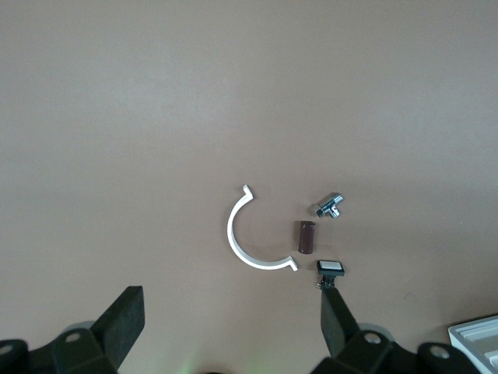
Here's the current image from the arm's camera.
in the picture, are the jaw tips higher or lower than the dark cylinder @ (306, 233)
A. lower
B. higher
A

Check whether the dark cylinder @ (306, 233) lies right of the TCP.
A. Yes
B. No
A

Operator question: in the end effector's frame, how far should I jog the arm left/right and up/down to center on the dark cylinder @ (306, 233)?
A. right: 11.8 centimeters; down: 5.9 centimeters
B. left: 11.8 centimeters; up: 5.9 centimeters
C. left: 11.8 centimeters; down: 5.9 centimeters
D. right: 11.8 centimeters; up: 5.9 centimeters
A

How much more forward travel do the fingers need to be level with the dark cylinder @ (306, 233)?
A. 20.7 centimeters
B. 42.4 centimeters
B

